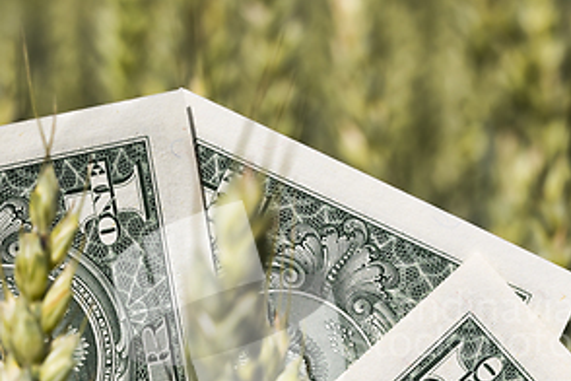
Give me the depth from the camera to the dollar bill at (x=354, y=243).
20.8 cm
